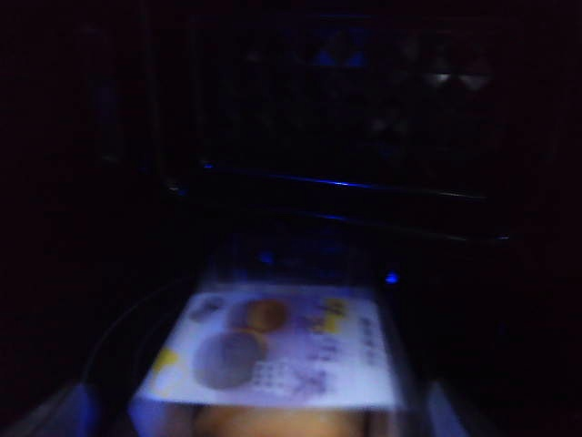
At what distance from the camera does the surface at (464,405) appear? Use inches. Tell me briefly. About 3.4 inches from the camera.
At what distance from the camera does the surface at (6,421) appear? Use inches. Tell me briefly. About 6.2 inches from the camera.
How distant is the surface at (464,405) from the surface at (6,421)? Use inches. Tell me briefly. Just about 6.5 inches.
